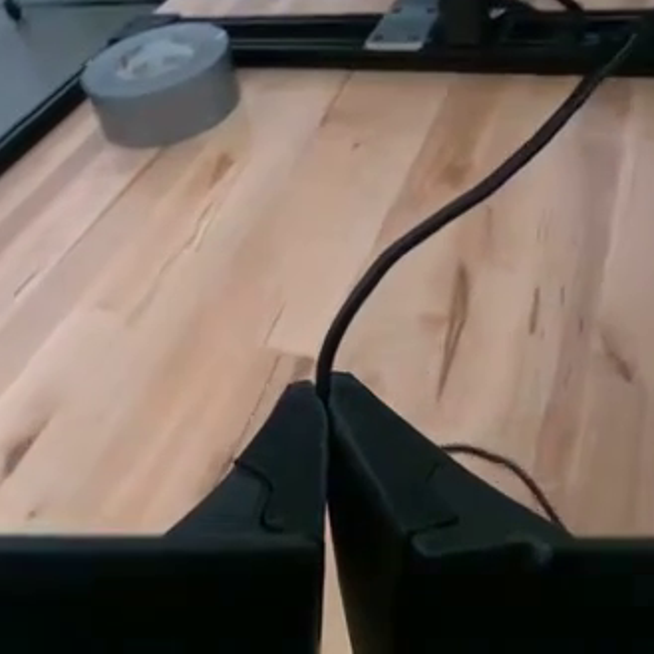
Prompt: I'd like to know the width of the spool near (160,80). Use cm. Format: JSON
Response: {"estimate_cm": 12}

